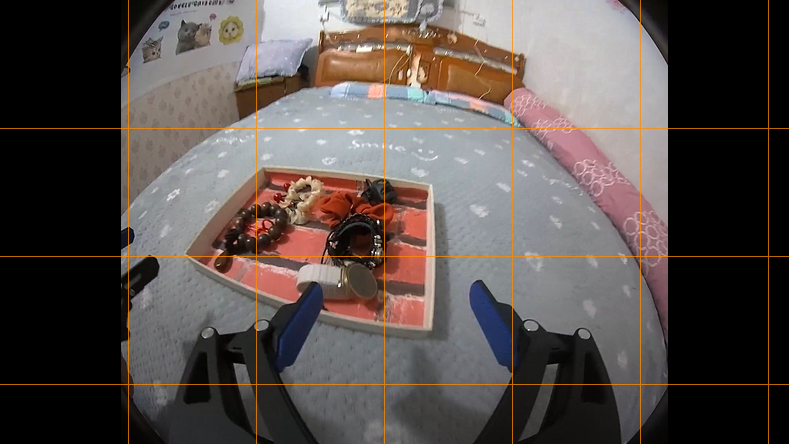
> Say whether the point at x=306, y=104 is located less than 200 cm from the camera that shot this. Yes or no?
Yes.
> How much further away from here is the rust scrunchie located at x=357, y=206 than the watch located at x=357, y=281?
About 7.7 cm.
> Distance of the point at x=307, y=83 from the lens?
About 146.2 cm.
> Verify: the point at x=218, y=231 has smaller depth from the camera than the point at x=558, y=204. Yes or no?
Yes.
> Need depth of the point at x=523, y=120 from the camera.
About 109.7 cm.
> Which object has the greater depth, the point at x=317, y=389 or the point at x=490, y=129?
The point at x=490, y=129.
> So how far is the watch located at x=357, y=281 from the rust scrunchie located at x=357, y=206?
About 11.4 cm.
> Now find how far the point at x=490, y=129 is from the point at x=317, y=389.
About 110.0 cm.
